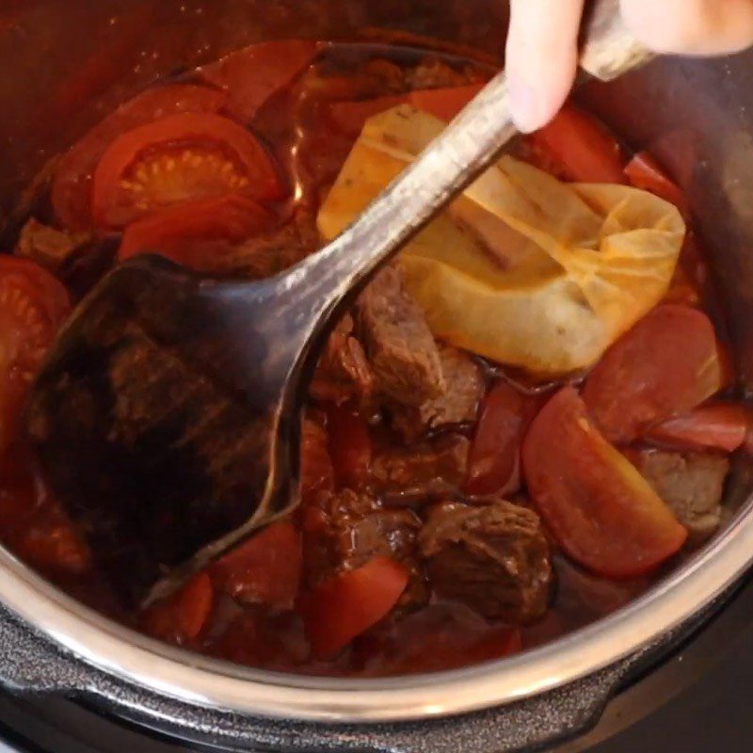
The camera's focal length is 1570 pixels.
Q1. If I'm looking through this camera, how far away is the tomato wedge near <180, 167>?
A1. 19.5 inches

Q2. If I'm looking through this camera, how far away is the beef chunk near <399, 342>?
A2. 17.5 inches

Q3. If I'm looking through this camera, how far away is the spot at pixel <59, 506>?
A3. 16.8 inches

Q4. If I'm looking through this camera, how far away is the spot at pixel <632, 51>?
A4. 12.4 inches

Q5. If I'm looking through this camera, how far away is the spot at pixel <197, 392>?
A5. 16.2 inches

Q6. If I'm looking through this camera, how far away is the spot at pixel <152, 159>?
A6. 19.5 inches

